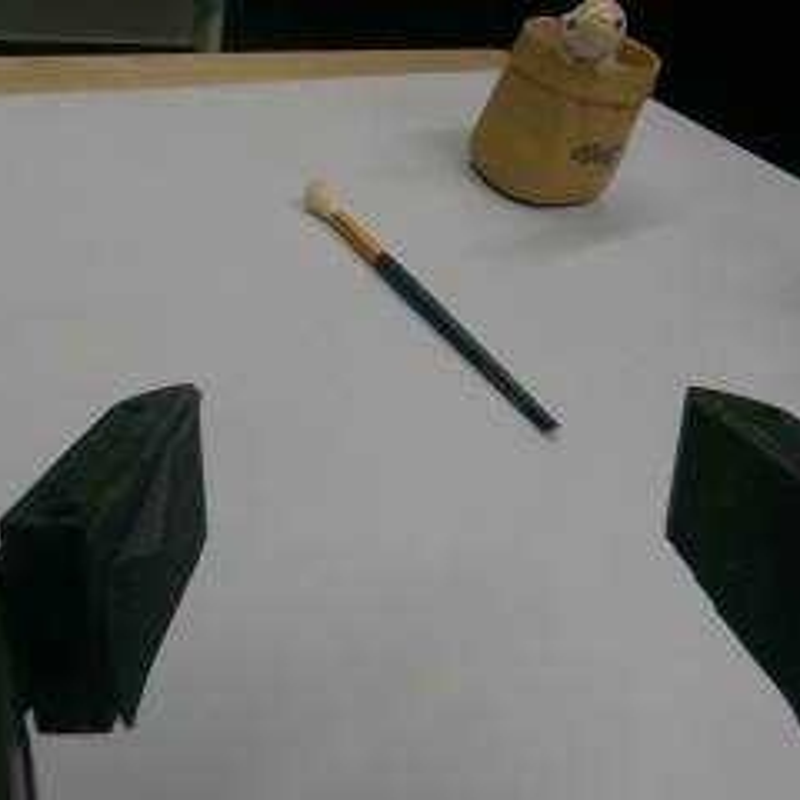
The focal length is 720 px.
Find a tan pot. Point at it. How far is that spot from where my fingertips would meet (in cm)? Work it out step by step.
Where the fingertips would meet: pixel (432, 441), depth: about 11.2 cm
Tan pot: pixel (561, 115), depth: about 36.0 cm
Ahead = object depth - fingertip depth = 36.0 - 11.2 = 24.8 cm
Right of the fingertips: about 8.8 cm
Down from the fingertips: about -14.9 cm
Distance = sqrt(ahead^2 + right^2 + down^2) = sqrt(24.8^2 + 8.8^2 + (-14.9)^2) = 30.2 cm
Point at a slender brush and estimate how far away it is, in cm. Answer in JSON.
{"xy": [325, 205], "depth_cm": 32.9}
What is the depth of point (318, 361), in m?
0.258
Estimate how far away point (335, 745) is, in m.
0.161
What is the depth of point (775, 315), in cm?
36.8
